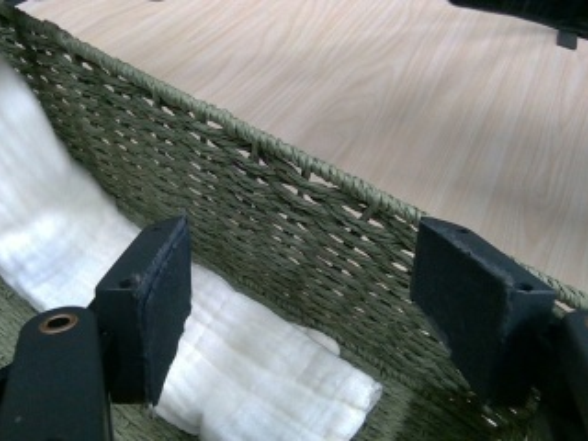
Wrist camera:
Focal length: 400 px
Input: Could you tell me how far apart the spot at column 337, row 289 and the cloth located at column 63, row 248 really are, in mm? Leave out the unit.
Output: 149
Input: How much distance separates the camera from the cloth located at column 63, row 248, in mm? Leave out the unit.
Output: 209
Input: what depth is the spot at column 337, row 289 at
In mm, please. Leave out the unit.
Output: 198
